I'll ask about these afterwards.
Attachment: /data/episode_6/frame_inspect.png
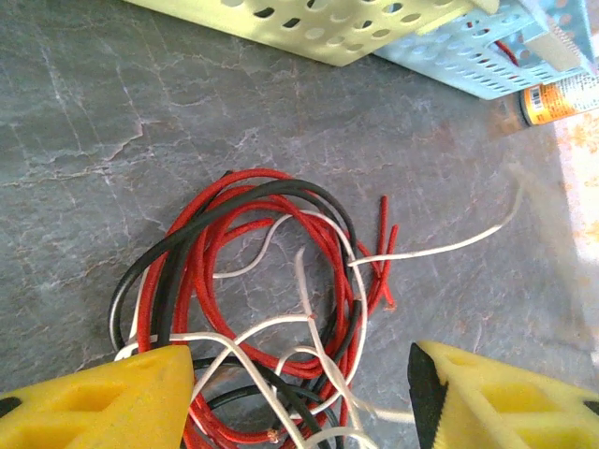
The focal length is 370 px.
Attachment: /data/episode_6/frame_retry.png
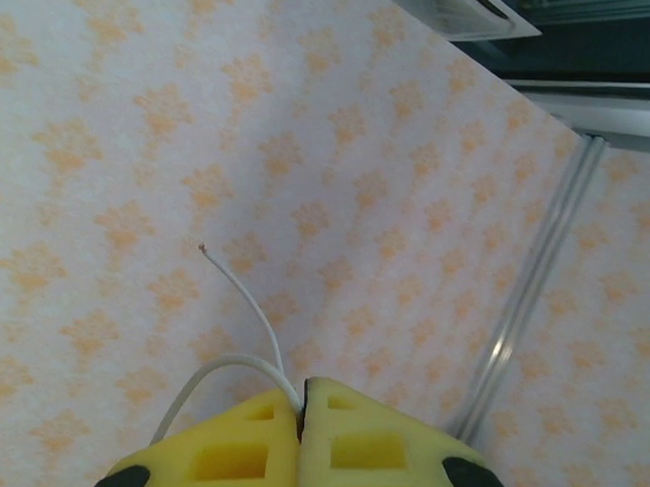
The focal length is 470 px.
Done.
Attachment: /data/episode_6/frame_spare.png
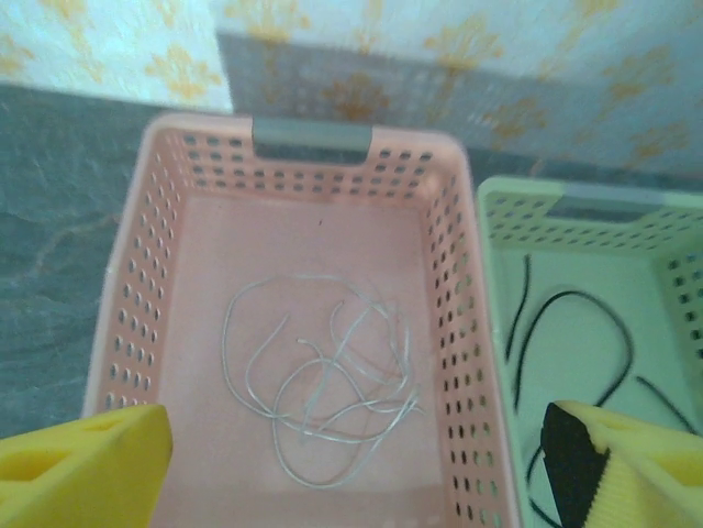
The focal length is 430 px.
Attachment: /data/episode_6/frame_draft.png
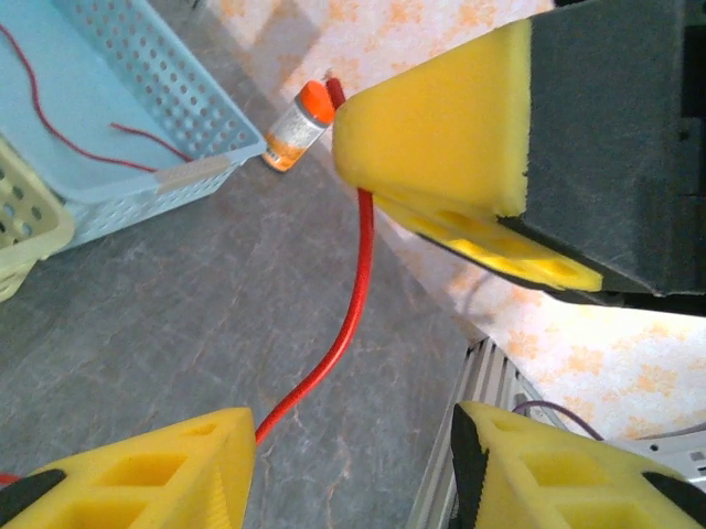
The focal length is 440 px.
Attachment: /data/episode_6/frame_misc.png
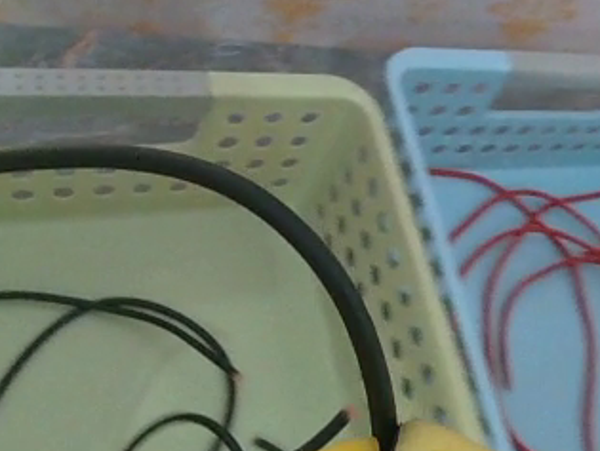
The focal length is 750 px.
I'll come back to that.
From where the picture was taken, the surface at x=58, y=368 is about 11.5 inches away.
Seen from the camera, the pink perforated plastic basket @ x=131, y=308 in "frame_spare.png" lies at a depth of 9.5 inches.
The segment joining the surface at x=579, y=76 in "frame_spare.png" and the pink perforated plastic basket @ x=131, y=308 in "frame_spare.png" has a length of 14.3 inches.
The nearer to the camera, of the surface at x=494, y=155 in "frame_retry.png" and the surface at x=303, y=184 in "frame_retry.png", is the surface at x=303, y=184 in "frame_retry.png".
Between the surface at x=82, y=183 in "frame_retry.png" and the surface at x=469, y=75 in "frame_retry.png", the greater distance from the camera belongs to the surface at x=469, y=75 in "frame_retry.png".
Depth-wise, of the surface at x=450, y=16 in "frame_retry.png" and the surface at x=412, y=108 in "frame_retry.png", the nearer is the surface at x=412, y=108 in "frame_retry.png".
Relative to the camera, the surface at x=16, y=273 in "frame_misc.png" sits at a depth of 11.9 inches.
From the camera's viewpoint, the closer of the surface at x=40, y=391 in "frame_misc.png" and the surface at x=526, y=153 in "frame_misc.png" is the surface at x=40, y=391 in "frame_misc.png".
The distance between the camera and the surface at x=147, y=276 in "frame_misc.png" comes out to 12.5 inches.
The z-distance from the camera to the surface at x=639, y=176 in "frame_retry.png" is 30.5 inches.
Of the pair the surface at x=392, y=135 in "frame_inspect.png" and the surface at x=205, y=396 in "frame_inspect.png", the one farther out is the surface at x=392, y=135 in "frame_inspect.png".
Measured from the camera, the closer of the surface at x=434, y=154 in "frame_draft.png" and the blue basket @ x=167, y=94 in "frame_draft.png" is the surface at x=434, y=154 in "frame_draft.png".
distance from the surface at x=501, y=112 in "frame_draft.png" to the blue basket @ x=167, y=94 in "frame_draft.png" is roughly 17.0 inches
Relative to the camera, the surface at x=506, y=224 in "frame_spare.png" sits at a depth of 12.9 inches.
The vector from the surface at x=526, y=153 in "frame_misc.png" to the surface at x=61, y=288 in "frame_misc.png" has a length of 9.4 inches.
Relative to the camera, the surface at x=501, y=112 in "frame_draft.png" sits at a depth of 2.9 inches.
